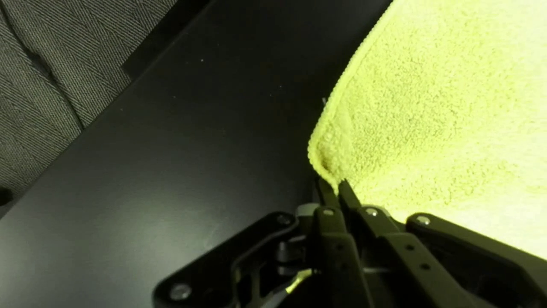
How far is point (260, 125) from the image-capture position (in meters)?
0.213

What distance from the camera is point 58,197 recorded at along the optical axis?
0.750ft

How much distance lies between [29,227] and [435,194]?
29.1cm

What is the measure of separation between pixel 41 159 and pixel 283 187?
1.099 metres

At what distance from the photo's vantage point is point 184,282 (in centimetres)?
8.8

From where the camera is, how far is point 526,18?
190 millimetres

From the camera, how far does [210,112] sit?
8.35 inches

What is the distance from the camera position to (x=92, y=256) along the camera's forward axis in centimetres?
23.9

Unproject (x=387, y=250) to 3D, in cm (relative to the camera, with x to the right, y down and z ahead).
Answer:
(3.6, 3.0, 10.0)

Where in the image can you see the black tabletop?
[192,128]

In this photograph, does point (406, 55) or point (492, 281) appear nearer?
point (492, 281)

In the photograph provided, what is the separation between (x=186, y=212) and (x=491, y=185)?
0.687ft

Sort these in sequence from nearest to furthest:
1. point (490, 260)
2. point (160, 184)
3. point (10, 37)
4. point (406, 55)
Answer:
point (490, 260), point (406, 55), point (160, 184), point (10, 37)

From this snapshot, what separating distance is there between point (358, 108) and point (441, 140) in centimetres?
6.0

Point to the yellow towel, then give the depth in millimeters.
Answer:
[427, 107], 203 millimeters

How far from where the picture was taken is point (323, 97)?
8.14 inches

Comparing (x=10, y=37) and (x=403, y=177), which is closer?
(x=403, y=177)

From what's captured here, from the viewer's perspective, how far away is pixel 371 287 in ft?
0.291

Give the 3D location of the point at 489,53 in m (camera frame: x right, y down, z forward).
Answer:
(0.134, -0.064, 0.197)
